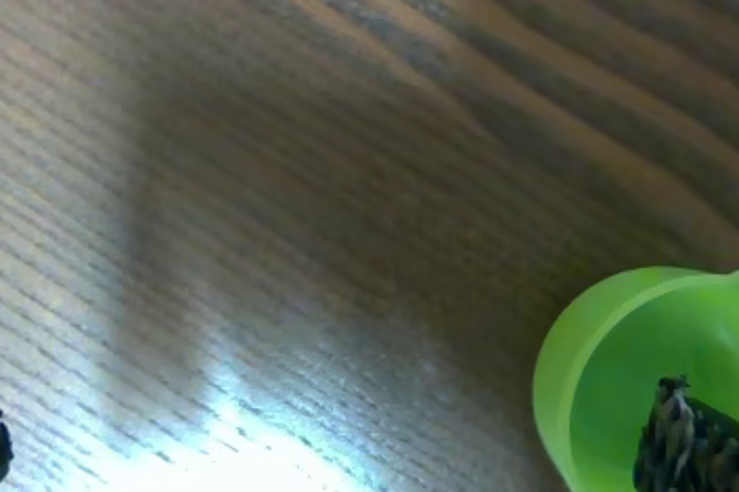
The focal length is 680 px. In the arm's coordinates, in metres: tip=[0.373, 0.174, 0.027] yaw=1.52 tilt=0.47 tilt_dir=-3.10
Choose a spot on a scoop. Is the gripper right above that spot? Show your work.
Scoop: pixel (714, 329)
Where the gripper would land: (331, 376)
Error right in the image ≈ 0.071 m
Error up in the image ≈ 0.011 m
Image right, in the arm's axes = (cos(yaw), sin(yaw)) = (cos(1.52), sin(1.52)) = (0.051, 0.999)
Image up, in the arm's axes = (-sin(yaw), cos(yaw)) = (-0.999, 0.051)
Move = error right * image right + error up * image up = 0.071 * (0.051, 0.999) + 0.011 * (-0.999, 0.051) = (-0.007, 0.071) m
Goal = tip + move = (0.373, 0.174) + (-0.007, 0.071) = (0.366, 0.245) m
Length of the move = sqrt((-0.007)^2 + 0.071^2) = 0.071 m
Lined up (within 0.02 m)? 0.071 >= 0.02, so no
